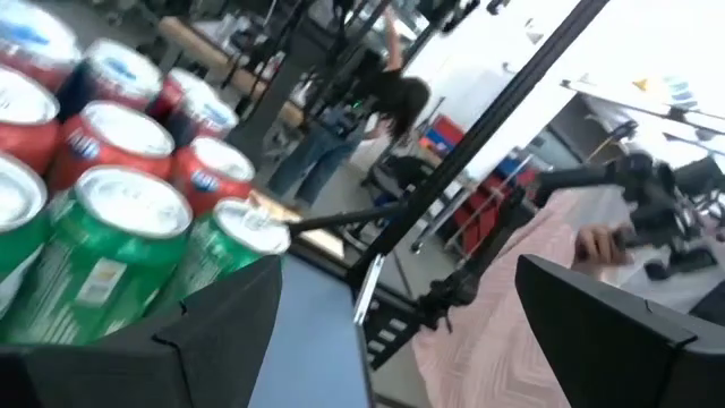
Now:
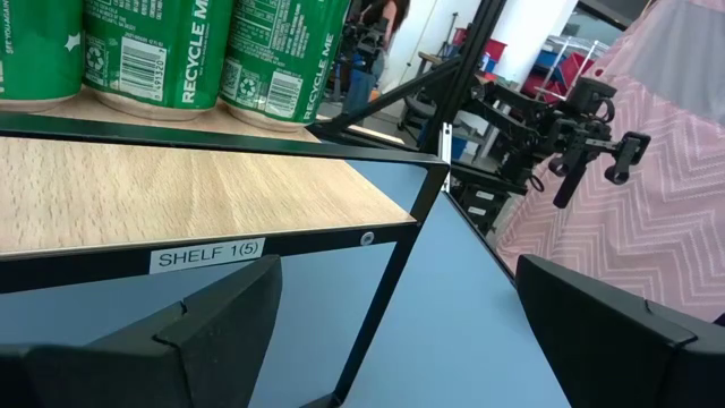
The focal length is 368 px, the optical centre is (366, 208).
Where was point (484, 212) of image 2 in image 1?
[394, 336]
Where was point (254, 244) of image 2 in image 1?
out of view
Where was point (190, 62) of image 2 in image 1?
hidden
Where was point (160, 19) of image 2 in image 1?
hidden
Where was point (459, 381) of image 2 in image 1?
out of view
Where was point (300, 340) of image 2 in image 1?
out of view
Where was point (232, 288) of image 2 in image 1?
on the gripper
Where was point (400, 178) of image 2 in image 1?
[317, 306]
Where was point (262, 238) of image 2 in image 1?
out of view
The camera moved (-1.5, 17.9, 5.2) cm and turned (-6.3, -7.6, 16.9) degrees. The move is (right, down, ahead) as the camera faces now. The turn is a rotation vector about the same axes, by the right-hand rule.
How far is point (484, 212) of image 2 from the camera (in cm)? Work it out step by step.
Same point in image 1: (394, 336)
Lens distortion: small
With the camera's turn undone = (394, 336) rotated by (6.3, 7.6, -16.9) degrees = (472, 275)
Disparity in y = 275 - 212 = 63 px
Pixels from centre = 275 - 208 = 67 px
Depth = (focal length * move down - pixels from centre * move ahead) / disparity = (368 * 17.9 - 67 * 5.2) / 63 = (6587.2 - 348.4) / 63 = 6238.8 / 63 = 99.0 cm
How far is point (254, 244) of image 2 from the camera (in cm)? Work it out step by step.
Same point in image 1: out of view, so can't triangulate
Depth by eye: about 13.7 cm
